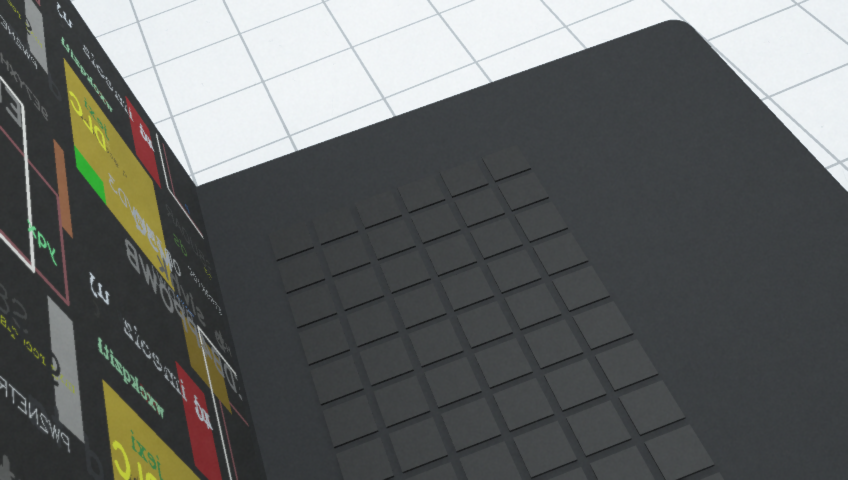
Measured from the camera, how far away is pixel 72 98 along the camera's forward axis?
0.325 metres

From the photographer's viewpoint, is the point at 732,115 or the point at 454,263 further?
the point at 732,115

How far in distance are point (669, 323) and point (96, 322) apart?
19.9 centimetres

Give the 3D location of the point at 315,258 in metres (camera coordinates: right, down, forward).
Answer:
(-0.043, 0.007, 0.414)

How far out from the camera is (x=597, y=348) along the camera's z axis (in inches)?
14.22

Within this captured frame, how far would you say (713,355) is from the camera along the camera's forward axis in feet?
1.151

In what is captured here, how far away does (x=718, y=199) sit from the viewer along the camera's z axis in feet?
1.307

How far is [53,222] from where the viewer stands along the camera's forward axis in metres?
0.256

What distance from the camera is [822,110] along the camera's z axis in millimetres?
438

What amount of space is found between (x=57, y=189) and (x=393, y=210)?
0.175 meters

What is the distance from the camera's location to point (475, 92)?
18.45 inches

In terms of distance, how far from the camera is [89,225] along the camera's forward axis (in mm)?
284

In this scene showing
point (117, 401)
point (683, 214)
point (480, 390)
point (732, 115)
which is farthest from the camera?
point (732, 115)

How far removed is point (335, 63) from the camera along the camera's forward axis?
523mm

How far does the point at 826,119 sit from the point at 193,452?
29.7 cm

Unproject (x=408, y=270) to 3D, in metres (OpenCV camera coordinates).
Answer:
(-0.006, 0.012, 0.401)

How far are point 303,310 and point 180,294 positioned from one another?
62 mm

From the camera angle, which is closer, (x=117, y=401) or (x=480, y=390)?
(x=117, y=401)

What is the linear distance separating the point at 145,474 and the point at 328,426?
0.123m

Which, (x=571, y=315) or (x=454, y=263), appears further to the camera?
(x=454, y=263)

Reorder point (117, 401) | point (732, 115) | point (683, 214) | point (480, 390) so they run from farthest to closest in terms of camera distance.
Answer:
1. point (732, 115)
2. point (683, 214)
3. point (480, 390)
4. point (117, 401)

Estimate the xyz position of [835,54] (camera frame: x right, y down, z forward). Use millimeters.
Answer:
(183, -83, 460)

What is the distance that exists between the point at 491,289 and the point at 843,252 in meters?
0.127
